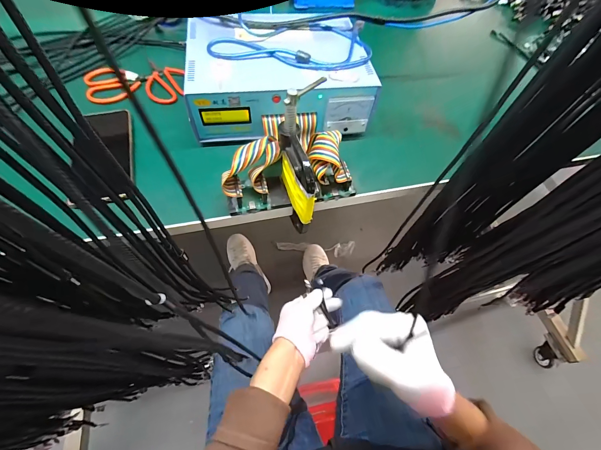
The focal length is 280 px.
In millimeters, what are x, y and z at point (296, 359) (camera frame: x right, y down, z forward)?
(-5, 173, 362)

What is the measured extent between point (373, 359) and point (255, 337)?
1.113ft

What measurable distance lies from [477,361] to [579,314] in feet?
1.337

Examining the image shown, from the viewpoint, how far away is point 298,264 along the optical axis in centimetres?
116.4

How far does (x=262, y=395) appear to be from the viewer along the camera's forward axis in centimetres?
32.3

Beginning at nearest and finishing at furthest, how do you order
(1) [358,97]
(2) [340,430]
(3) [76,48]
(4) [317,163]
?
1. (4) [317,163]
2. (1) [358,97]
3. (2) [340,430]
4. (3) [76,48]

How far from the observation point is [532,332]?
1005 mm

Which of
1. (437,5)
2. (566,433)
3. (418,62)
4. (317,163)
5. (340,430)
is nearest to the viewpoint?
(317,163)

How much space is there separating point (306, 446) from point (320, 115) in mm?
484

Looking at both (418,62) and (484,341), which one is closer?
(418,62)

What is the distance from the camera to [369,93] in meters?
0.385

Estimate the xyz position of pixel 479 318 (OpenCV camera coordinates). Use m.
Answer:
(0.701, 0.366, 1.106)

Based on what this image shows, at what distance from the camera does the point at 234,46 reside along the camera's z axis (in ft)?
1.300

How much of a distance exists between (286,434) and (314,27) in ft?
2.034

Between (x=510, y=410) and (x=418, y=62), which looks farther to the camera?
(x=510, y=410)

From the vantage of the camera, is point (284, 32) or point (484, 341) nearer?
point (284, 32)

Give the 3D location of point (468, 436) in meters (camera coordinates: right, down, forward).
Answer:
(0.170, 0.214, 0.285)

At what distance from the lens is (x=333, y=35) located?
42.2 centimetres

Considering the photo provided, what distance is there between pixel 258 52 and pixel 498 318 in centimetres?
120.5

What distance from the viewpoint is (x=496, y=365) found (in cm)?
110.0

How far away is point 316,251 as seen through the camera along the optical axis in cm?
111.2

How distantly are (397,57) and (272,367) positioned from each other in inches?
27.59

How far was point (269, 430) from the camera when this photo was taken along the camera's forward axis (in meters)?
0.308
